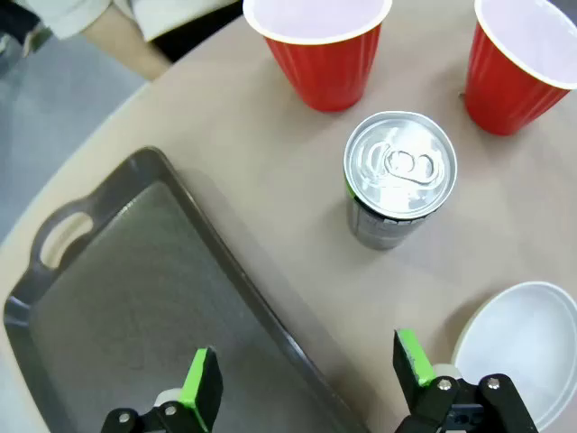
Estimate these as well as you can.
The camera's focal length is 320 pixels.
<question>Camera-to-point at column 259, row 187 range (mm)? Return JSON.</question>
<answer>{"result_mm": 260}</answer>
<question>Based on this photo, what's the distance between the point at column 272, row 11 and the can lid @ column 401, row 164 (mm)? Return JSON.</question>
<answer>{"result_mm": 125}</answer>
<question>Along the viewing direction, how far away is the point at column 110, row 217 (mm)? Return JSON.</question>
<answer>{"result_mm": 267}</answer>
